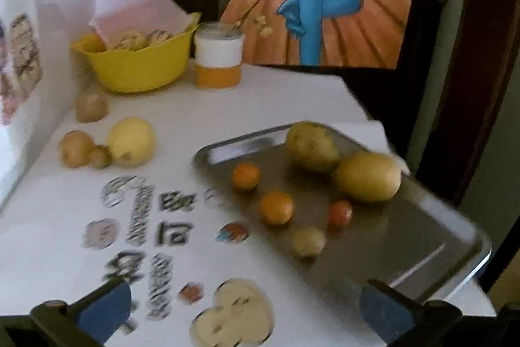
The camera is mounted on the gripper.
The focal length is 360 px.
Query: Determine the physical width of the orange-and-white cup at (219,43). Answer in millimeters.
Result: 76 millimeters
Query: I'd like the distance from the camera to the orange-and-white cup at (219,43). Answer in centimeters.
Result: 53.2 centimeters
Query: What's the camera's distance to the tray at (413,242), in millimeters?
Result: 322 millimeters
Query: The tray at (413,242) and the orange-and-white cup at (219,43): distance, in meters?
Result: 0.408 meters
